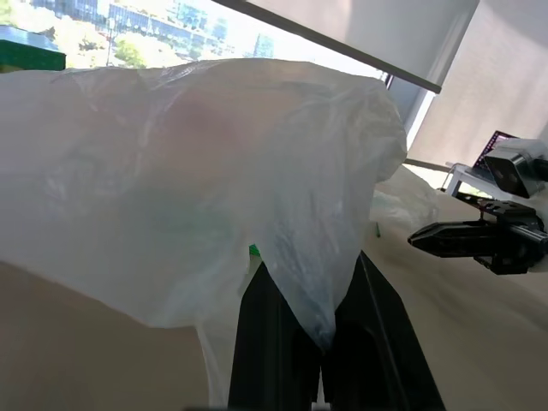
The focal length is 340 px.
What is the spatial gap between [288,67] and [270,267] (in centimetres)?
8.8

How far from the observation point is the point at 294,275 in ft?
0.207

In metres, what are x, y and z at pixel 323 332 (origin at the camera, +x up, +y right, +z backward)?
(-0.023, 0.009, -0.062)

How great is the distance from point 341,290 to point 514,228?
0.899 ft

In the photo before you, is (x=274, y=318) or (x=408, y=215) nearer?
(x=274, y=318)

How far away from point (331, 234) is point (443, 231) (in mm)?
258

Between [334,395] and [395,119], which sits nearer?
[334,395]

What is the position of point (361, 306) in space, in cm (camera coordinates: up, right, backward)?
(-1.8, 1.6, -6.2)

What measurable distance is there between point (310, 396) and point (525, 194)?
0.302m

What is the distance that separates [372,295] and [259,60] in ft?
0.334

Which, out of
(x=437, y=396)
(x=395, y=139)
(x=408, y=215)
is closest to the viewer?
(x=437, y=396)

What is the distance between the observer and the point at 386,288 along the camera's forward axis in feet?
0.215

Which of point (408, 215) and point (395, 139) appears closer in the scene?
point (395, 139)

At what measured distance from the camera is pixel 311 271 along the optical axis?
0.063 meters

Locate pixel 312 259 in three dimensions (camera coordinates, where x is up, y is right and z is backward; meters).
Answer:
(-0.010, 0.007, -0.064)

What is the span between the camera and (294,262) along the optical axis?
0.064 metres

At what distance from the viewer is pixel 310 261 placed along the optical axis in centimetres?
6.4

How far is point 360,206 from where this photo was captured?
0.237 feet

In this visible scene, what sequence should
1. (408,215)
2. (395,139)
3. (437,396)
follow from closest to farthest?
(437,396) → (395,139) → (408,215)

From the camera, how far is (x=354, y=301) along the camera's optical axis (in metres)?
0.063

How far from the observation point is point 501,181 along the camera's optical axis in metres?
0.297

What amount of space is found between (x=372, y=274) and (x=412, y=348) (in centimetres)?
1.5

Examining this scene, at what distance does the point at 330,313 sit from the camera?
0.062 metres
